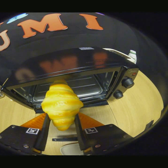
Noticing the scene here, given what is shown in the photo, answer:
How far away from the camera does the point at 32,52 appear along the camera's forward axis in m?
0.564

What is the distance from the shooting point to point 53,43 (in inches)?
22.47

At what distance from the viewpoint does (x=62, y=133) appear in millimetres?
206

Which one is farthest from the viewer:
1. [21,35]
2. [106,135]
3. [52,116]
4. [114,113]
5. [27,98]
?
[21,35]

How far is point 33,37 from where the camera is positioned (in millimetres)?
448

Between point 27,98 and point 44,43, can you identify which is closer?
point 27,98

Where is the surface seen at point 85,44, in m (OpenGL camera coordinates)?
(0.042, 0.445, -0.671)

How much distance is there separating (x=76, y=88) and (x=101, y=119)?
0.164 meters

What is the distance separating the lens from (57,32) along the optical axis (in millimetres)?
496

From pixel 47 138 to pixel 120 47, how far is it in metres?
1.112

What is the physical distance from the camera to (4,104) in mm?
271

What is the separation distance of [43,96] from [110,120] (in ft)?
0.918

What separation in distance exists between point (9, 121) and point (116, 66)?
0.510 m

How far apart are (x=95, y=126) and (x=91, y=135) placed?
2.6 cm

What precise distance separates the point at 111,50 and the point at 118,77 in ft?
1.180

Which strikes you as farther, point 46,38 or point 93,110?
point 46,38

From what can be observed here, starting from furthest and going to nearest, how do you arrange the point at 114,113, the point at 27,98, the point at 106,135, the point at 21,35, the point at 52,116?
the point at 21,35
the point at 114,113
the point at 27,98
the point at 52,116
the point at 106,135

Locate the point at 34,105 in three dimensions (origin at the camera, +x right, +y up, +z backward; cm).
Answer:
(-18.9, -9.9, -23.8)

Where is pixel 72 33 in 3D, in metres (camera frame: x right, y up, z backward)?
(-0.061, 0.534, -0.543)

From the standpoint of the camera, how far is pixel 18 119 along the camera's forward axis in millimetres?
219

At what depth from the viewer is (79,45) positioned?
26.06 inches

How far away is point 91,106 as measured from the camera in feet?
0.904

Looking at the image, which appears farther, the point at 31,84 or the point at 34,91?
the point at 34,91
